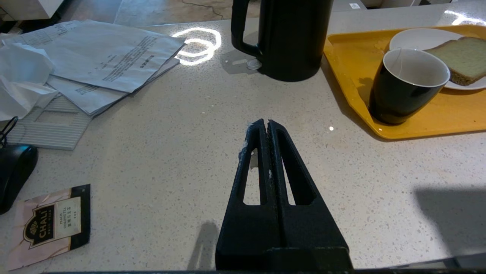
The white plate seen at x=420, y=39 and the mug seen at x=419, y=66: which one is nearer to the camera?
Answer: the mug
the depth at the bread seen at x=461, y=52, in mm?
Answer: roughly 499 mm
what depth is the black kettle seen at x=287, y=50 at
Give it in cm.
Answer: roughly 44.5 cm
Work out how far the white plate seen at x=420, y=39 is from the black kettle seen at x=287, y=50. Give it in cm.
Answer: roughly 33.9 cm
